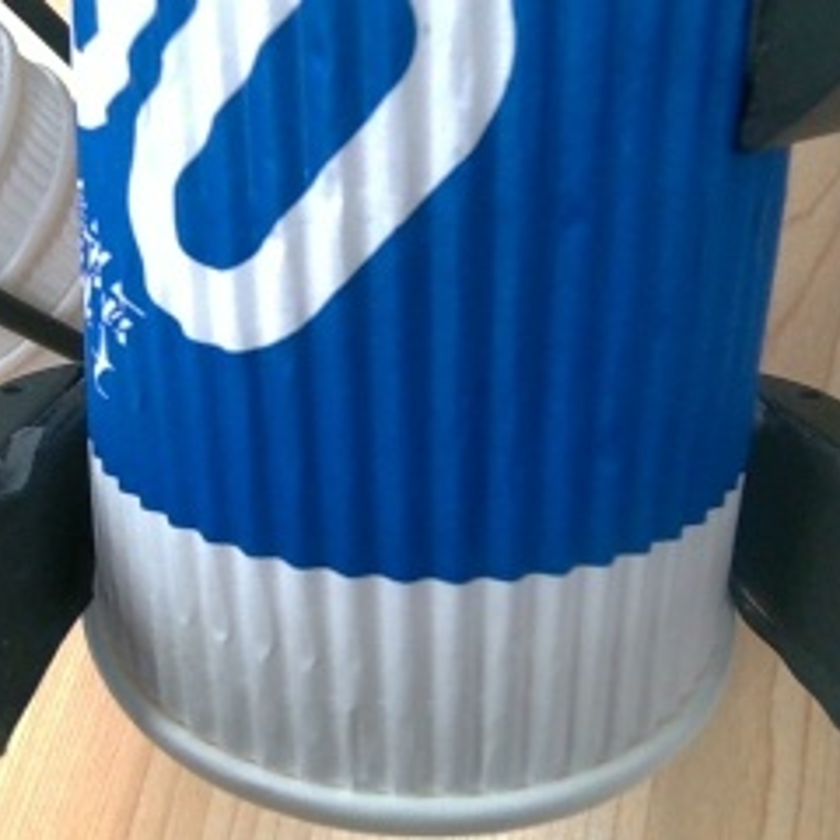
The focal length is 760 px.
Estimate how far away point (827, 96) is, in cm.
4.6
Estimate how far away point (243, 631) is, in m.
0.062
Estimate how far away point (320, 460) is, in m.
0.056
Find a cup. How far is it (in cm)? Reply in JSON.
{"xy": [418, 351], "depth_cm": 5.3}
